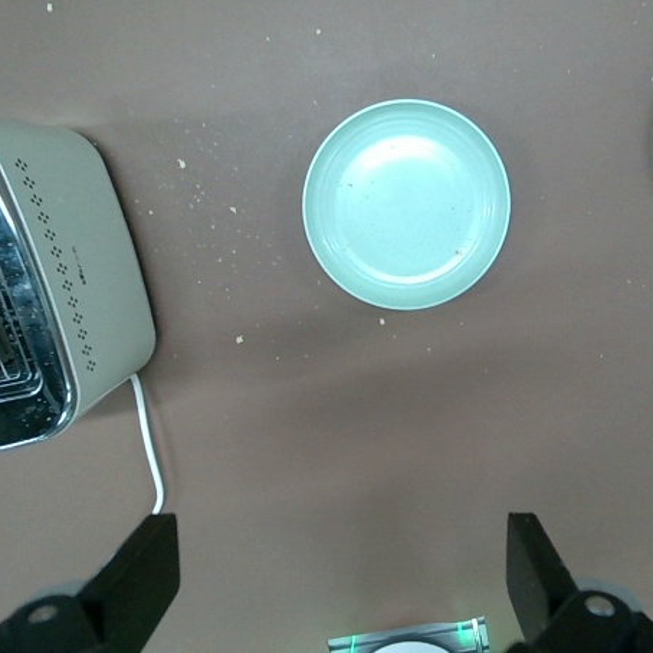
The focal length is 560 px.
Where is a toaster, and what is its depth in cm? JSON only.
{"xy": [35, 322], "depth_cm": 39.7}
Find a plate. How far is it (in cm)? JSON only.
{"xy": [406, 200], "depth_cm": 54.9}
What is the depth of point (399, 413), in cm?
60.8
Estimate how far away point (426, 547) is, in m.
0.65
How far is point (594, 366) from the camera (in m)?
0.59
